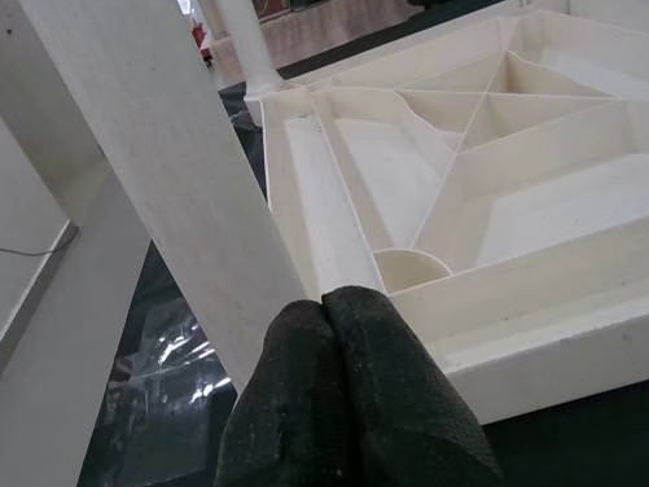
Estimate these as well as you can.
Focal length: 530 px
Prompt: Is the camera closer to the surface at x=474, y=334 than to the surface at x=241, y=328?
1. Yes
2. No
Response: 2. No

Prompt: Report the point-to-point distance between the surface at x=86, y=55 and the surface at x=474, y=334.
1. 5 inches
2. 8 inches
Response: 1. 5 inches

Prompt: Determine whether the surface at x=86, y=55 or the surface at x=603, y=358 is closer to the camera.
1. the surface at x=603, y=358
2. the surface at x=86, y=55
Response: 2. the surface at x=86, y=55

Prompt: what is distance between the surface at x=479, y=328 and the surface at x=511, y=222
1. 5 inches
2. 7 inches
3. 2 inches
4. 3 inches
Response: 4. 3 inches

